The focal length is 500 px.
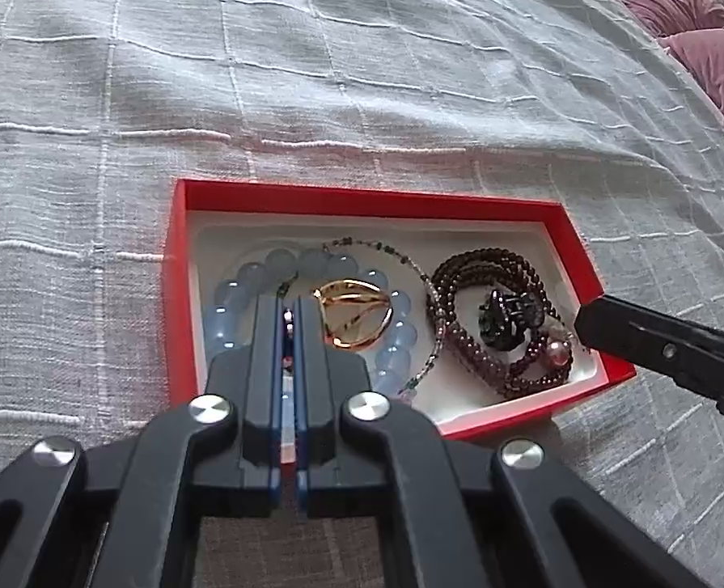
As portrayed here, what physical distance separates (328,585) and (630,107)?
55.0 centimetres

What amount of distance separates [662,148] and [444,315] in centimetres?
45.5

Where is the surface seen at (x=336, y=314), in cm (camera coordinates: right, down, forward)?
(-0.8, 0.7, 16.2)

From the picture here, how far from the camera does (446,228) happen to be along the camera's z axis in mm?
204

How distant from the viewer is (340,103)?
27.6 cm

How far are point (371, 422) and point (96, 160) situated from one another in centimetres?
18.6

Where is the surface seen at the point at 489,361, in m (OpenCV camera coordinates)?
(0.047, 0.026, 0.181)

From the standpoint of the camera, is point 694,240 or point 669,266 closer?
point 669,266

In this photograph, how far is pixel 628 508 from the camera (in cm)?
22.7

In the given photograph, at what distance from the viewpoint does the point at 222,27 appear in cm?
27.5

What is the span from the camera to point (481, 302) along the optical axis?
20.1cm

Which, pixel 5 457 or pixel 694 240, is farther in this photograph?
pixel 694 240

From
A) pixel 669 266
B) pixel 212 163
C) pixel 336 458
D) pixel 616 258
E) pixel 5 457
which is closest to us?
pixel 336 458

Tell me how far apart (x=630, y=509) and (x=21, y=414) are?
0.936 ft

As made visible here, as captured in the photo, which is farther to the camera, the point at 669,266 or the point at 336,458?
the point at 669,266

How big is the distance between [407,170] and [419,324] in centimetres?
12.2

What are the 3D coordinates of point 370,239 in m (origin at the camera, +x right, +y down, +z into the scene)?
(0.003, -0.020, 0.186)

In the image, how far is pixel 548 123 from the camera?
1.164 feet

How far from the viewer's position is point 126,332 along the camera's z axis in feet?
0.566

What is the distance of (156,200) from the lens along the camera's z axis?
0.659 ft

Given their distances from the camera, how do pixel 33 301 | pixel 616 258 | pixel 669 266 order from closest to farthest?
1. pixel 33 301
2. pixel 616 258
3. pixel 669 266

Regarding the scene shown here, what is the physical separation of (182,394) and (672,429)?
0.292 meters

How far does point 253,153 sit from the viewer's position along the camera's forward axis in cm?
23.4
